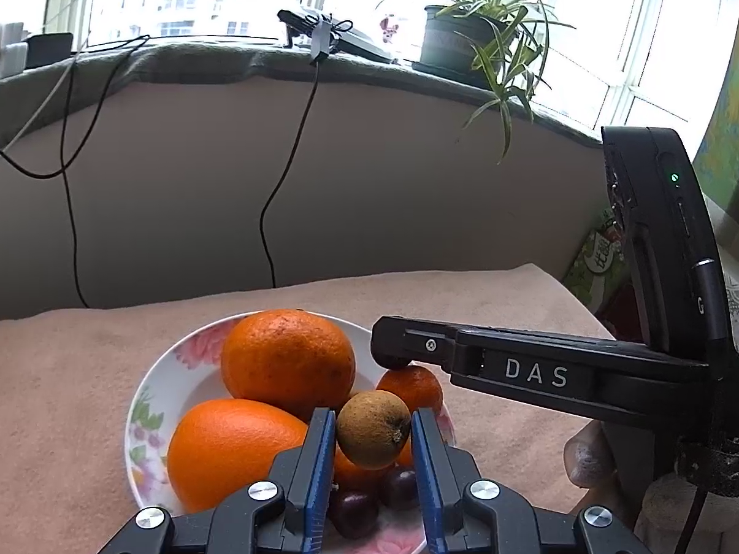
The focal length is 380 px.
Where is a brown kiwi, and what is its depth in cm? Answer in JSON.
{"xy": [372, 422], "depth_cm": 11.5}
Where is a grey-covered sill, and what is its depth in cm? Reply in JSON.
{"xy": [151, 67], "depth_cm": 24.8}
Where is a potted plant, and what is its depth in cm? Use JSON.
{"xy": [501, 56], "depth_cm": 32.2}
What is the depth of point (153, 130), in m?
0.292
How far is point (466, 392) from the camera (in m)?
0.274
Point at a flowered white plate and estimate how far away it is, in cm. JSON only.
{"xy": [184, 378], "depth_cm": 20.2}
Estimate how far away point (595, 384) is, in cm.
9.2
